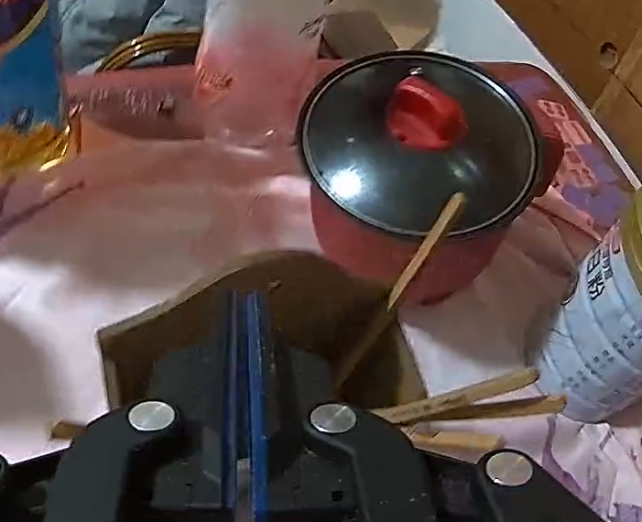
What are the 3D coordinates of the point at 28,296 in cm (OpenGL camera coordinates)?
(-21.5, -3.3, -38.0)

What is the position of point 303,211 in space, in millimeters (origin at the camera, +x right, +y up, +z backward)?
(-15, 42, -478)

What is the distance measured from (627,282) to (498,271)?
0.152 metres

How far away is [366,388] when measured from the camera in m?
0.295

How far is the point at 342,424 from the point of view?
81 millimetres

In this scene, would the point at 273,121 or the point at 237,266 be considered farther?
the point at 273,121

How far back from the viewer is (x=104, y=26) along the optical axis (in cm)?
82.1

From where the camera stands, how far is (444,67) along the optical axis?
16.18 inches

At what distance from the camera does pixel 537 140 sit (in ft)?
1.238

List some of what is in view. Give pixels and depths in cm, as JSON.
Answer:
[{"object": "holder", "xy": [139, 348], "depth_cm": 23.5}]

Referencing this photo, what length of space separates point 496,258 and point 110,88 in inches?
16.01

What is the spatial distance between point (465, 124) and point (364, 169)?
7.9cm

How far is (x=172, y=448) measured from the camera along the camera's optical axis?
7.7cm

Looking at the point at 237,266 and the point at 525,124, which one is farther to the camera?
the point at 525,124

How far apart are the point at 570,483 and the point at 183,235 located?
1.225ft

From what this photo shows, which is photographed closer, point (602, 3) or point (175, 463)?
point (175, 463)

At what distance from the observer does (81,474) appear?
65 mm

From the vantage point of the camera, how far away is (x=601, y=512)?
0.391m
